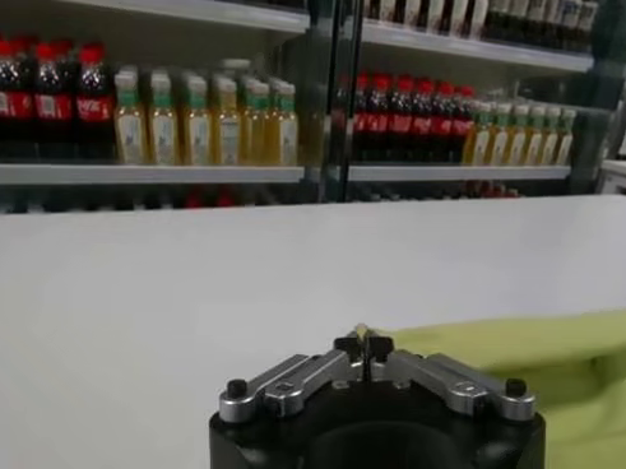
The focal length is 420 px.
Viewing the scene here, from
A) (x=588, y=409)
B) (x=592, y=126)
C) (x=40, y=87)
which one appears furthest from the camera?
(x=592, y=126)

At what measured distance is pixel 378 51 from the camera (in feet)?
4.406

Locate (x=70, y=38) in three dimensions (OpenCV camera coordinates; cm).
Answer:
(-61.5, -49.7, 110.7)

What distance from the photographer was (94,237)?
433 millimetres

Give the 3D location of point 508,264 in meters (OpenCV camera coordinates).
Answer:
(0.219, 0.034, 0.458)

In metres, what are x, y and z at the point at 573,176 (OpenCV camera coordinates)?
(0.907, -0.202, 1.411)

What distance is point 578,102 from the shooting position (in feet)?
4.552

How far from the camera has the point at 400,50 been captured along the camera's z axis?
1.365 metres

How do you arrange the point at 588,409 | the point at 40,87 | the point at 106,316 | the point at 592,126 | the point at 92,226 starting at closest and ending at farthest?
the point at 588,409
the point at 106,316
the point at 92,226
the point at 40,87
the point at 592,126

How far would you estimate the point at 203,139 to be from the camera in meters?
1.002

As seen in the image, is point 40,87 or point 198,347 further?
point 40,87

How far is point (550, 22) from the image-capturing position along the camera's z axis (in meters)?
1.235

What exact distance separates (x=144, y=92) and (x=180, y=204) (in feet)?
1.040

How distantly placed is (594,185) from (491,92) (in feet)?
1.722

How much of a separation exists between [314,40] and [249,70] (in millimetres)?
342

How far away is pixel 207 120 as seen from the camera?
3.258 feet

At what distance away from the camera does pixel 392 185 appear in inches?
56.22

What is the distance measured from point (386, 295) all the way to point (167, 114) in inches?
30.60

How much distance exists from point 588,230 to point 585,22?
41.16 inches

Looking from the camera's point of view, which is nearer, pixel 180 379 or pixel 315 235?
pixel 180 379

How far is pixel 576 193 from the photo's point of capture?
4.644ft

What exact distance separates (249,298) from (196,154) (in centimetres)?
73.7

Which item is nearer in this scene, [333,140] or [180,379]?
[180,379]
